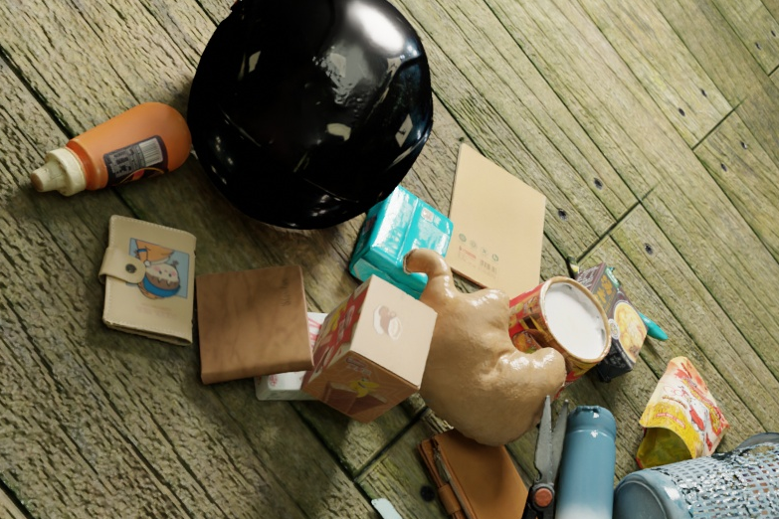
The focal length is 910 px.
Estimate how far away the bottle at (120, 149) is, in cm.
83.4
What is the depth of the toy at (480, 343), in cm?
94.6
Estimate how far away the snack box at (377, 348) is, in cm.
86.1
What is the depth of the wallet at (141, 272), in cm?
82.5
